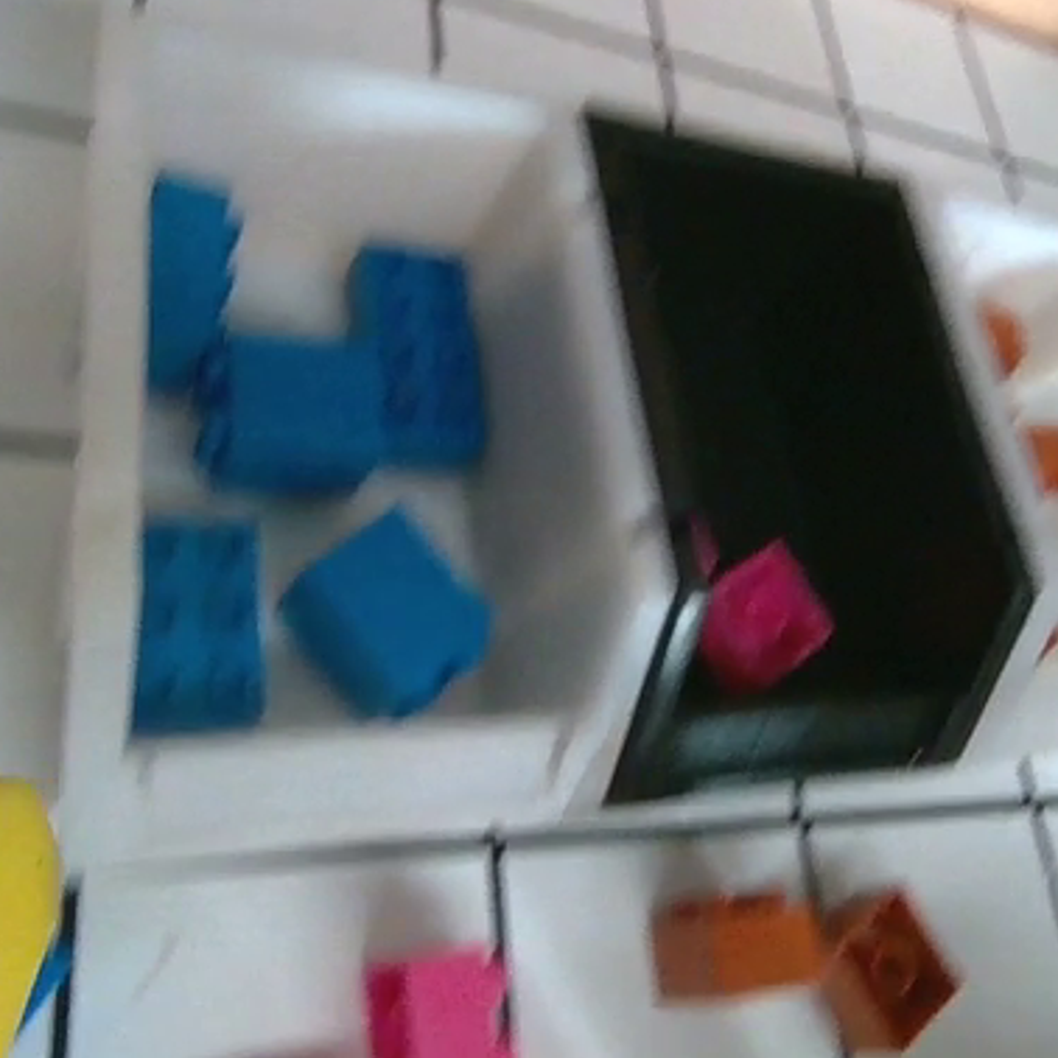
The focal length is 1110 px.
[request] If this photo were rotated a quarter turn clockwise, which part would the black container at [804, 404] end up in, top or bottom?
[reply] Bottom
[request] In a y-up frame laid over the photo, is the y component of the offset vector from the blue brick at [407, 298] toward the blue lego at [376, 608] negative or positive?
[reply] Negative
